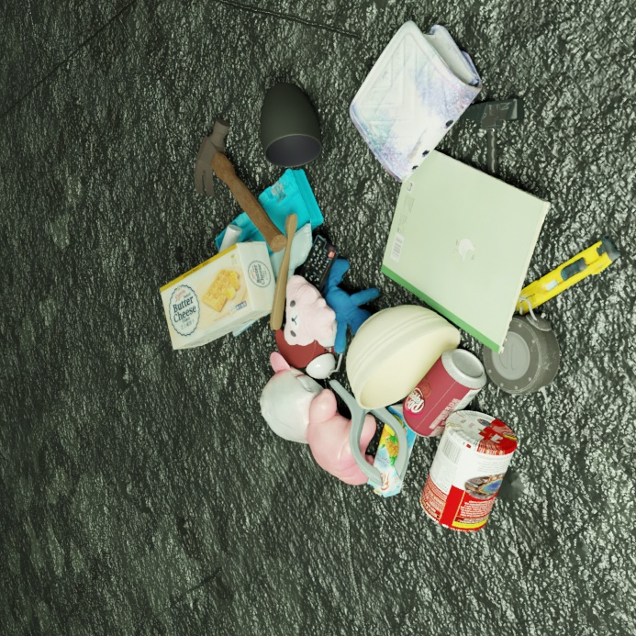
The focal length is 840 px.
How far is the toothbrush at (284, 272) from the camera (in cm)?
119.3
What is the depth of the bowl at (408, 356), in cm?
103.6
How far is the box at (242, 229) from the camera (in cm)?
127.9
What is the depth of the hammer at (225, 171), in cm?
128.6
